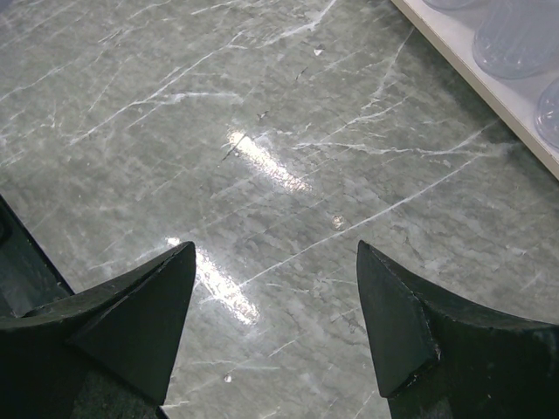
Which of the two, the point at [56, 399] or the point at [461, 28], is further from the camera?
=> the point at [461, 28]
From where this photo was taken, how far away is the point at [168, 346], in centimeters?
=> about 11.6 cm
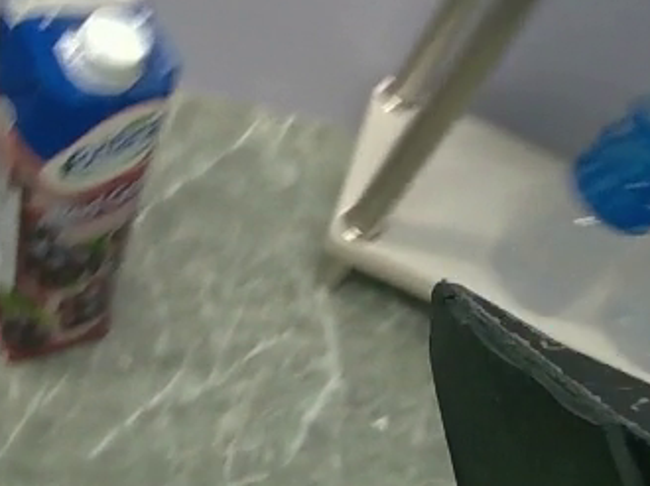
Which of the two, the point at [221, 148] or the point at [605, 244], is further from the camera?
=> the point at [221, 148]
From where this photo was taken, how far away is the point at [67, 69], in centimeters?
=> about 30.8 cm
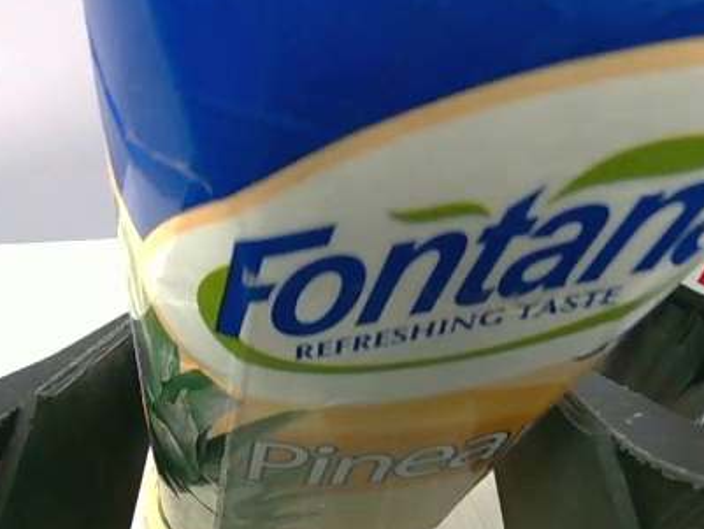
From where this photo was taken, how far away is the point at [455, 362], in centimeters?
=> about 7.5 cm
